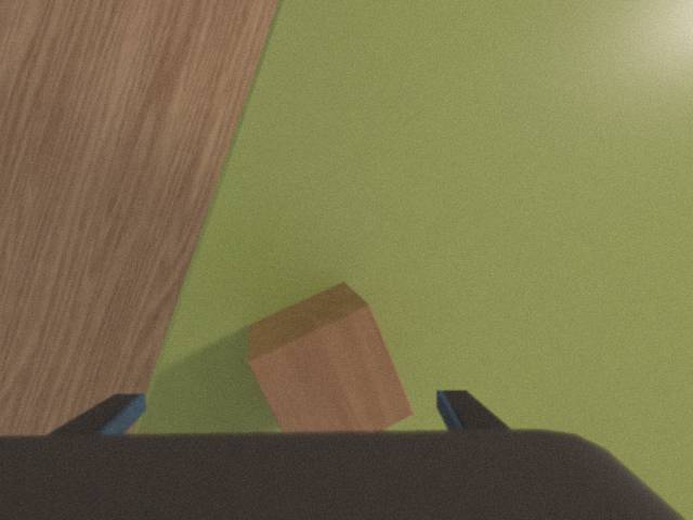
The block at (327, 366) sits 33 mm from the gripper's fingertips.
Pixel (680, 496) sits 277 mm from the gripper's fingertips.
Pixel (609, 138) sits 201 mm from the gripper's fingertips.
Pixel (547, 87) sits 184 mm from the gripper's fingertips.
